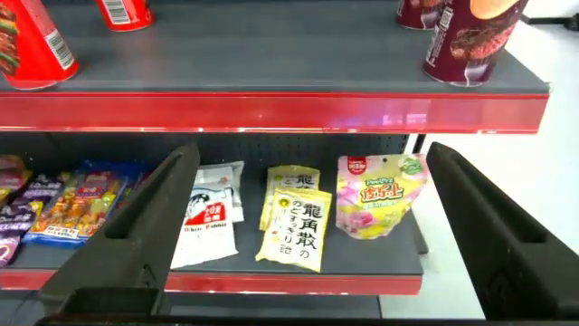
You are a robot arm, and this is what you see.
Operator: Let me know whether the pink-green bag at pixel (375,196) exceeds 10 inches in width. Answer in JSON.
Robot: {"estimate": false}
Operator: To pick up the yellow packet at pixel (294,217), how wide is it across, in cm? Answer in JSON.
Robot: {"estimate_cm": 12.1}
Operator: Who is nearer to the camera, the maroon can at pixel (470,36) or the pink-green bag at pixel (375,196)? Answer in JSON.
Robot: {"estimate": "maroon can"}
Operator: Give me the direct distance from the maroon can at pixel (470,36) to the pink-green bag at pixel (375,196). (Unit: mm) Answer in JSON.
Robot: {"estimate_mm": 356}
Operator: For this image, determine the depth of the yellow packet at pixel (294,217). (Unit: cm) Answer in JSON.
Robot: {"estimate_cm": 65.9}
